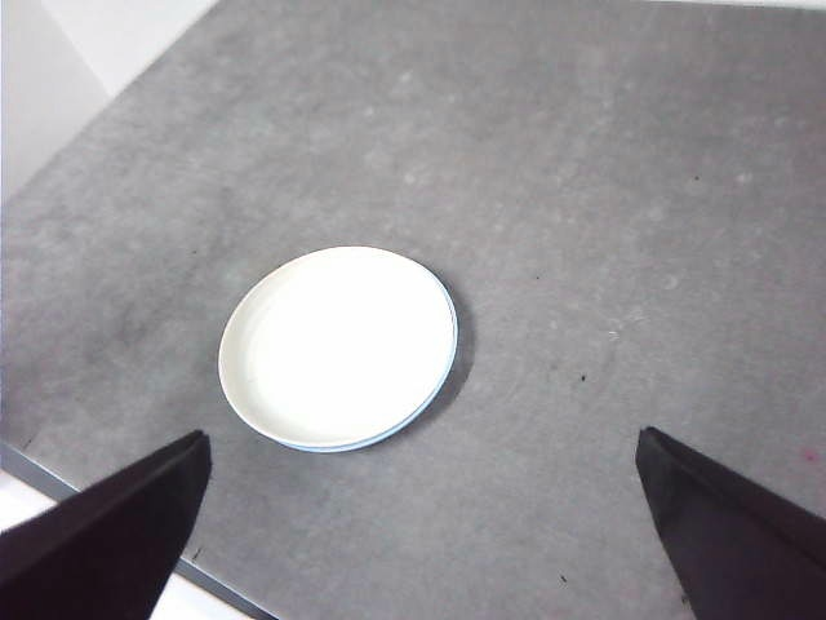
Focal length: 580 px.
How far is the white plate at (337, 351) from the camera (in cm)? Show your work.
Physical size ≈ 19.5 cm
Edge pixels: (289, 445), (386, 251)
Apparent size = √((386 - 289)² + (445 - 251)²) = 217 px
Depth = focal length × physical size / apparent size = 580 × 19.5 / 217 = 52.1 cm
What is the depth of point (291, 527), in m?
0.445
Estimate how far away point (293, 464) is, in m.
0.473
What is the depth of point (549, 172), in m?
0.594
